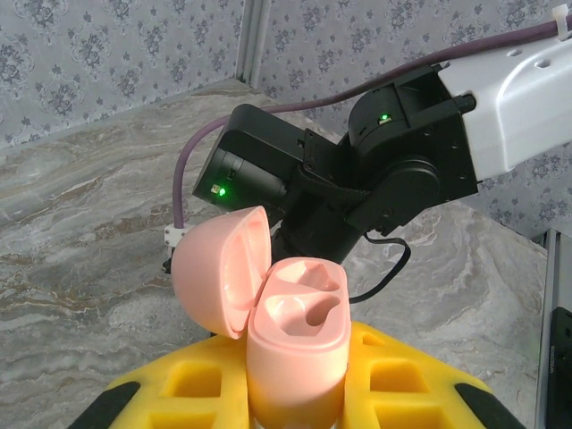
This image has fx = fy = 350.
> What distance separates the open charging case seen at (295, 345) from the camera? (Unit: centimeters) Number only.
6.1
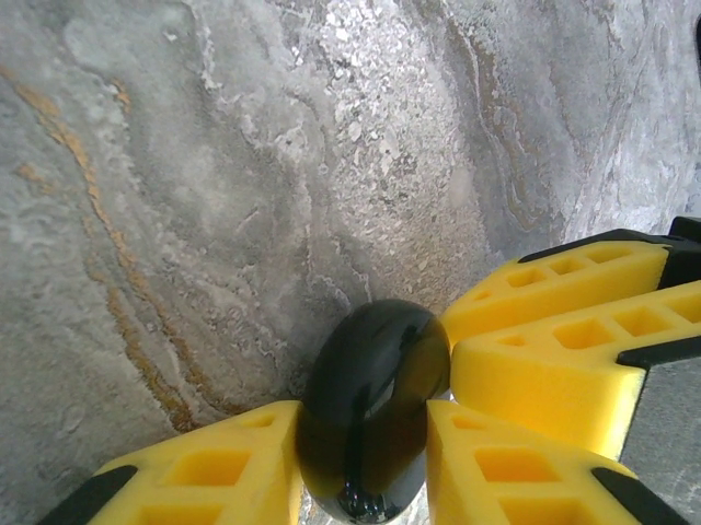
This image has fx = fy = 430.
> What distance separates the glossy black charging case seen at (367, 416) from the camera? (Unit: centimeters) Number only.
8.1
